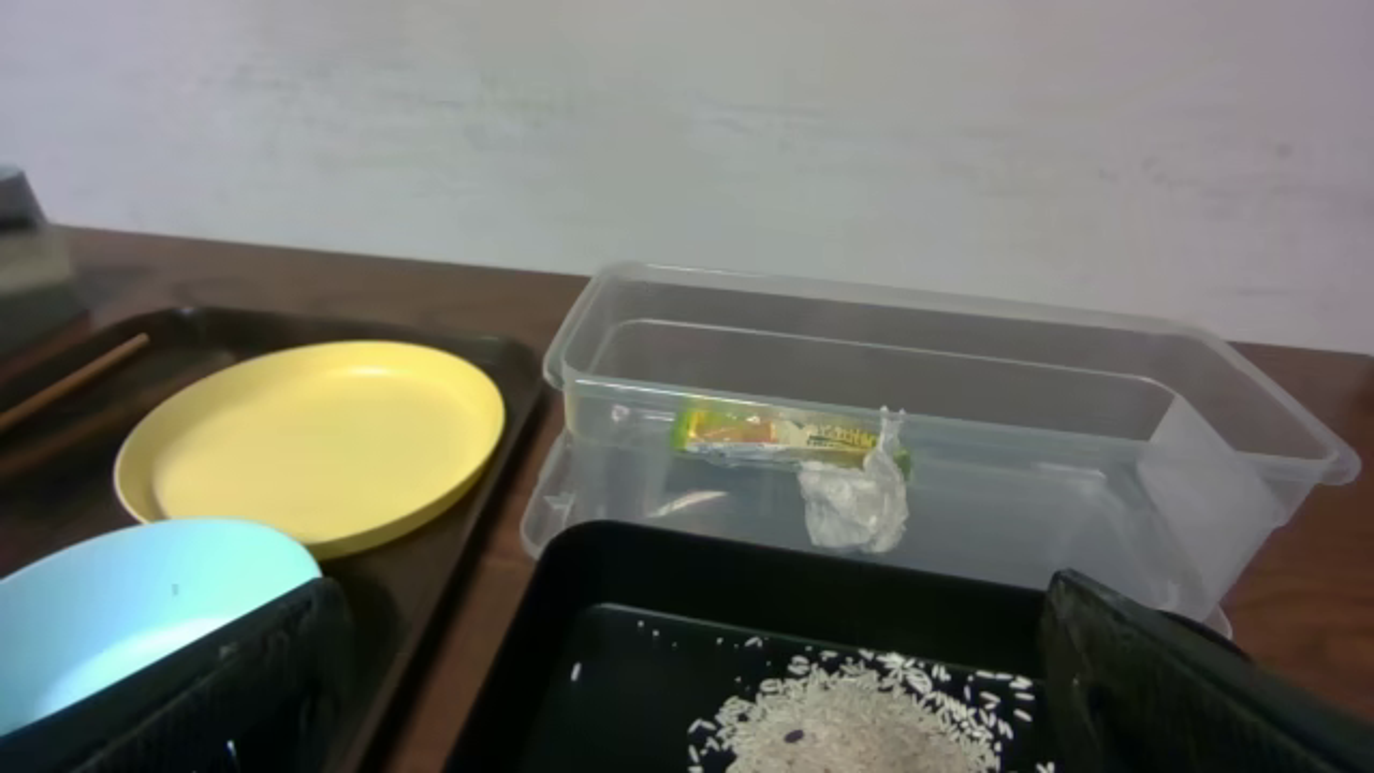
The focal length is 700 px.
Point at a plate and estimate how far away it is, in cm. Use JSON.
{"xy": [331, 439], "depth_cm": 38.2}
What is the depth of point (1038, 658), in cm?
8.8
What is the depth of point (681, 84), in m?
0.52
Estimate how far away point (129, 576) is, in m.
0.26
